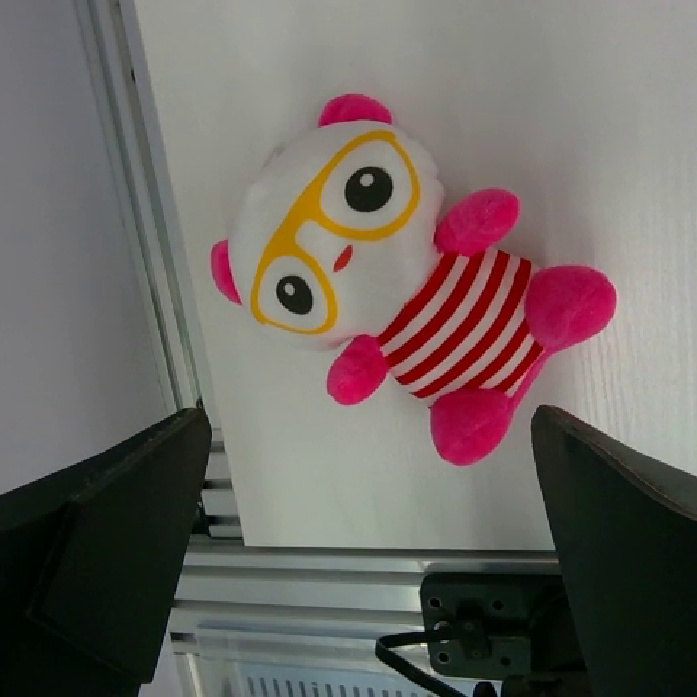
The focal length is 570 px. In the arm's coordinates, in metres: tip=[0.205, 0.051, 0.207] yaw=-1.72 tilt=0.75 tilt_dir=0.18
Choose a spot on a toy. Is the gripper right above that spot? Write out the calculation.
Toy: at (339, 254)
Spot straight below the gripper: (450, 346)
Error right in the image ~ -0.048 m
Error up in the image ~ 0.042 m
Image right, in the arm's axes = (cos(yaw), sin(yaw)) = (cos(-1.72), sin(-1.72)) = (-0.149, -0.989)
Image up, in the arm's axes = (-sin(yaw), cos(yaw)) = (0.989, -0.149)
Move = error right * image right + error up * image up = -0.048 * (-0.149, -0.989) + 0.042 * (0.989, -0.149) = (0.049, 0.041) m
Target = tip + move = (0.205, 0.051) + (0.049, 0.041) = (0.254, 0.092) m
Length of the move = sqrt(0.049**2 + 0.041**2) = 0.064 m
Lined up (within 0.02 m)? 0.064 >= 0.02, so no
